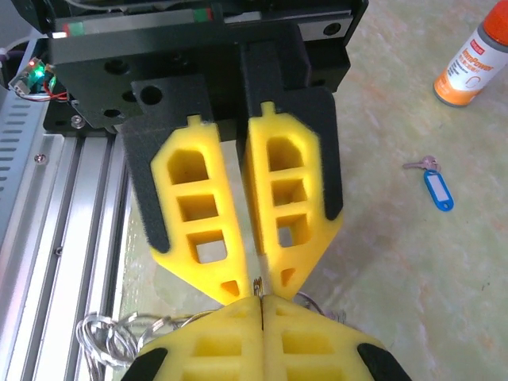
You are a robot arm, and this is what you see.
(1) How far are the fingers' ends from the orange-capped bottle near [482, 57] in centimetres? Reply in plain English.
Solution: The distance separating the orange-capped bottle near [482, 57] from the fingertips is 38.7 cm.
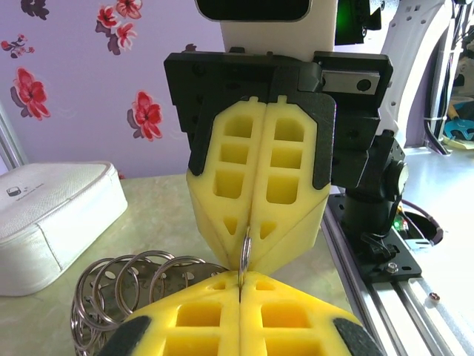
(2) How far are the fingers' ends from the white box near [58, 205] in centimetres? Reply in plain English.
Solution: The distance separating the white box near [58, 205] from the fingertips is 42.8 cm.
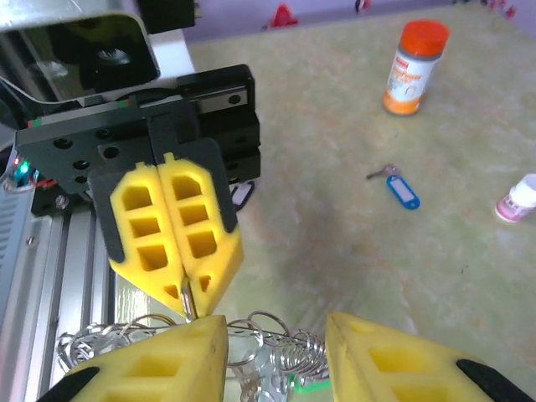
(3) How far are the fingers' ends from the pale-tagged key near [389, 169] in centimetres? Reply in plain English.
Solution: The distance separating the pale-tagged key near [389, 169] from the fingertips is 34.1 cm.
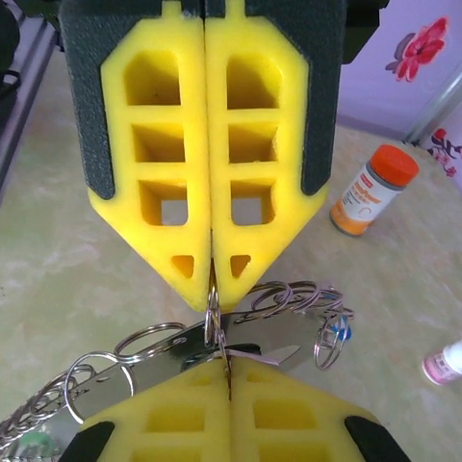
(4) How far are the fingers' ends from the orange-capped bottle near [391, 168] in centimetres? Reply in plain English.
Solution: The distance separating the orange-capped bottle near [391, 168] from the fingertips is 37.6 cm.
